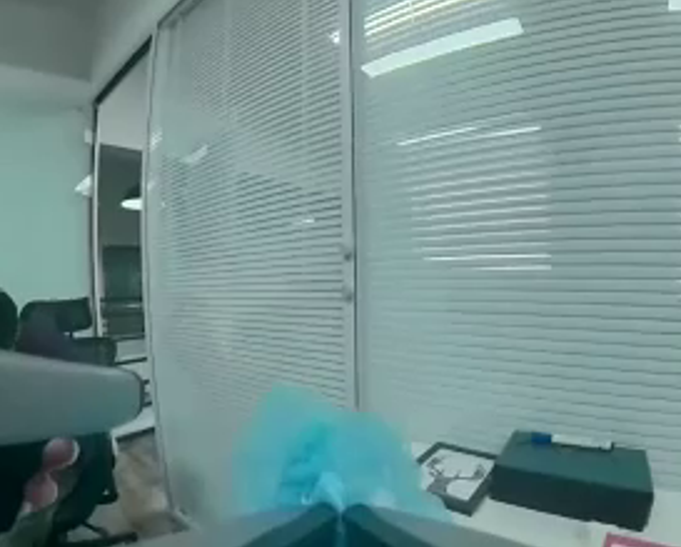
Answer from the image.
The surface at x=582, y=505 has a depth from the camera of forty-one centimetres.
The estimated distance from the surface at x=275, y=300 to the surface at x=163, y=445 is one hundred six centimetres.
From where the picture was taken, the surface at x=275, y=300 is about one hundred two centimetres away.
The distance between the lens and the surface at x=163, y=445 is one hundred fifty-one centimetres.
The surface at x=120, y=313 sits two hundred twenty-two centimetres from the camera.
